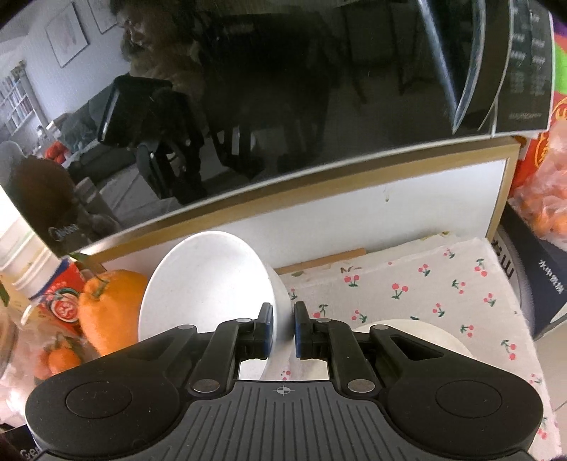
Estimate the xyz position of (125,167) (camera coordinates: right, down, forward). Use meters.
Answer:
(-0.096, -0.047, 0.135)

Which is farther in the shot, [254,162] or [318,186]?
[318,186]

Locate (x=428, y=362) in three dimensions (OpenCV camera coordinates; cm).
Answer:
(4.0, 3.3, 6.1)

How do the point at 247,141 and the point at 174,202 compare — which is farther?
the point at 174,202

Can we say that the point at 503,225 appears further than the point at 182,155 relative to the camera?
Yes

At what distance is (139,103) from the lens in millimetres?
112

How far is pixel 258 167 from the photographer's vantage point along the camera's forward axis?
14.6cm

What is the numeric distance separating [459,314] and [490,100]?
6.42 inches

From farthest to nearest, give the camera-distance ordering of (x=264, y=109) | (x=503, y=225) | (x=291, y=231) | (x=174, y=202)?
1. (x=503, y=225)
2. (x=291, y=231)
3. (x=174, y=202)
4. (x=264, y=109)

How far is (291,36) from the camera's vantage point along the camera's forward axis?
0.099 m

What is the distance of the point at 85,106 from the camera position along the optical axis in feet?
0.338

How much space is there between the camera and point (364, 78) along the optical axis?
0.375ft

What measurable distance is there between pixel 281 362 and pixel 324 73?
14.0cm

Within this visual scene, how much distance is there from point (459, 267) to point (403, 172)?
10.0 centimetres

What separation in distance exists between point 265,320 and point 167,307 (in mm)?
92

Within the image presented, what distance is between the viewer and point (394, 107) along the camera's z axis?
4.86 inches

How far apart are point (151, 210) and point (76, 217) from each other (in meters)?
0.068

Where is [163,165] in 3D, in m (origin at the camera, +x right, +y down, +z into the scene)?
(-0.071, -0.047, 0.139)

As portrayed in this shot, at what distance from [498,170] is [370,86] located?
0.193 meters

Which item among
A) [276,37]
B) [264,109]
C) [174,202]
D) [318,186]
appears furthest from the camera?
[318,186]

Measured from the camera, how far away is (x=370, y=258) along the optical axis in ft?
0.801

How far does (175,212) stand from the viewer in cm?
16.2

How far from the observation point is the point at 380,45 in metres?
0.102
